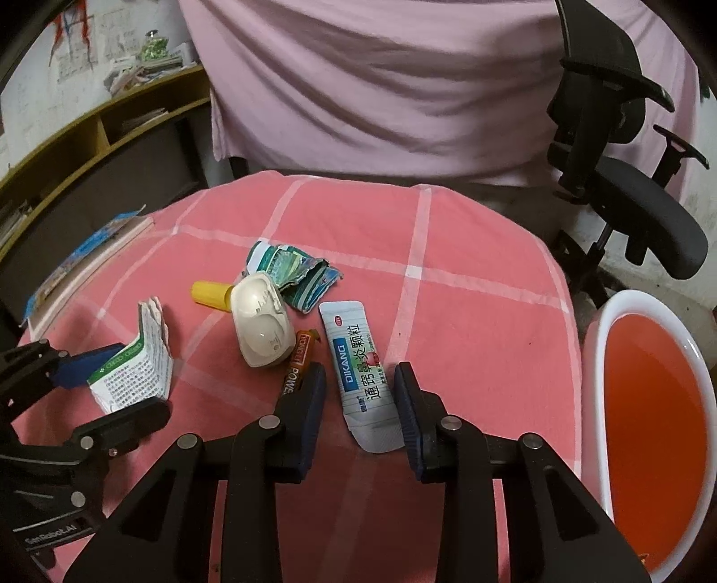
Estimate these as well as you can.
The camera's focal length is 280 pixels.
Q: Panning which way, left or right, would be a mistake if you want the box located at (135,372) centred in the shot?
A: right
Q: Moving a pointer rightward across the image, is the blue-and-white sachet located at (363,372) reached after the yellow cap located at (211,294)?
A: yes
